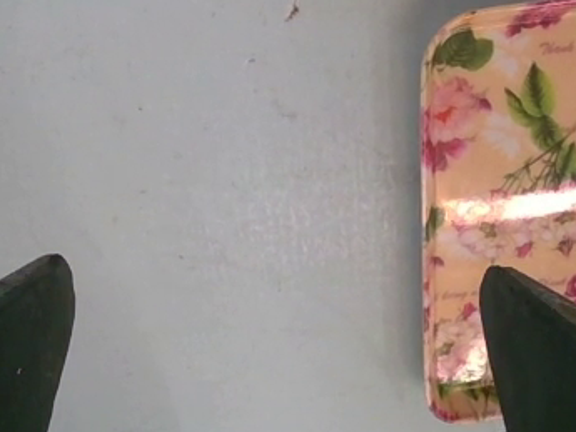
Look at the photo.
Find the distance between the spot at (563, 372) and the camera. 4.3 inches
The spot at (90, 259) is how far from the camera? 12.7 inches
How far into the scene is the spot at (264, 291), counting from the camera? 13.5 inches
